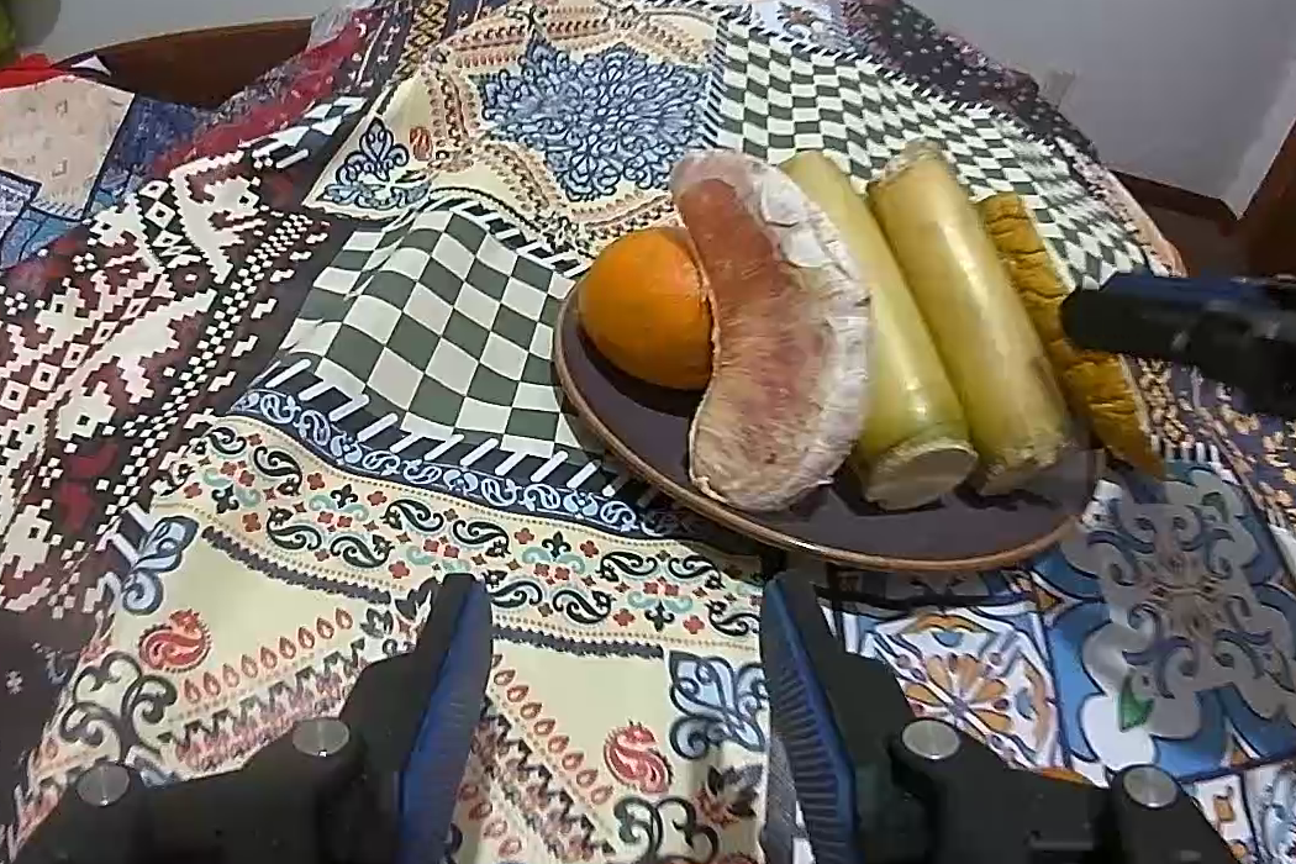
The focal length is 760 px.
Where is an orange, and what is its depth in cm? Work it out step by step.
Pixel: (638, 299)
Edges: (643, 230), (643, 380)
Apparent size = 380 - 230 = 150 px
Real size ≈ 4.6 cm
Distance = focal length × real size / apparent size = 760 × 4.6 / 150 = 23.3 cm
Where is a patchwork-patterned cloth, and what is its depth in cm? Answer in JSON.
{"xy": [185, 472], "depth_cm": 16.5}
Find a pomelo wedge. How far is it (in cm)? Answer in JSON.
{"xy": [775, 427], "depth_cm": 18.7}
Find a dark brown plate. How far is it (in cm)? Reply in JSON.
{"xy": [644, 422], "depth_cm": 22.2}
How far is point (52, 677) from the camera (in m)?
0.137
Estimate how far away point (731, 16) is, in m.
0.437
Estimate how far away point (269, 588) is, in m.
0.162
